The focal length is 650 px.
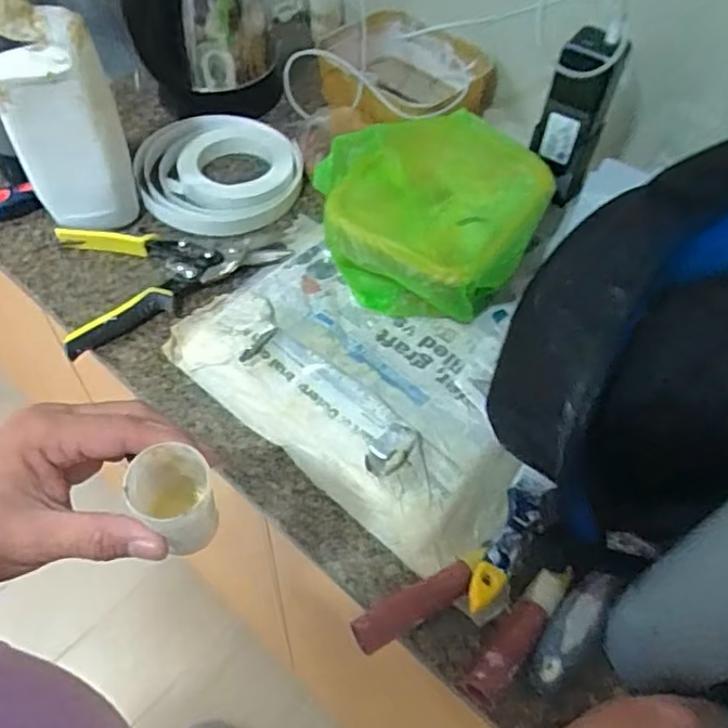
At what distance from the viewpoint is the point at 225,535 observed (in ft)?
4.14

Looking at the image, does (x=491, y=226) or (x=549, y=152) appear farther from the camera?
(x=549, y=152)

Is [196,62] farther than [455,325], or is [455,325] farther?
[196,62]

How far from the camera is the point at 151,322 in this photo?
0.63 m

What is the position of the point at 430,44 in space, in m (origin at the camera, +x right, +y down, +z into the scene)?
(0.085, -0.407, 0.834)

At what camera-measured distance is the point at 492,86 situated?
2.696 ft

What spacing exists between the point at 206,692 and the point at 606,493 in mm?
1057

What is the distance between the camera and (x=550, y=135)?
0.65 meters

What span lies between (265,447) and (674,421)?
0.32 m

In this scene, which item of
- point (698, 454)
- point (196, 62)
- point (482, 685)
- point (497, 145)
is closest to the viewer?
point (698, 454)

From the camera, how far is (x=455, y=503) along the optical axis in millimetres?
512

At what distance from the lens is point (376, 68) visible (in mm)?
865

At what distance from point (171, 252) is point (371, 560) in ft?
1.21

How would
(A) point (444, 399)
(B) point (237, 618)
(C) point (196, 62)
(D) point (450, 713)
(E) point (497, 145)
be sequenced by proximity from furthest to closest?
1. (B) point (237, 618)
2. (D) point (450, 713)
3. (C) point (196, 62)
4. (E) point (497, 145)
5. (A) point (444, 399)

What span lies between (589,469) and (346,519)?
198 mm

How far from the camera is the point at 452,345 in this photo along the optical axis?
59.8 cm

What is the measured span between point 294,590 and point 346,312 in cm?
81.5

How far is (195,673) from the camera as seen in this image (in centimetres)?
123.5

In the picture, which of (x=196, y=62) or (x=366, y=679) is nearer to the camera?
(x=196, y=62)

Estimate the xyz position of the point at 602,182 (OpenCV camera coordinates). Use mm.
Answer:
(258, -196, 706)

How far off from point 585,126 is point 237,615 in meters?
1.06

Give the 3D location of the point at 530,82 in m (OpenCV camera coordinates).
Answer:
(0.201, -0.340, 0.790)

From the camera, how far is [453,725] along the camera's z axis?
112.4 centimetres
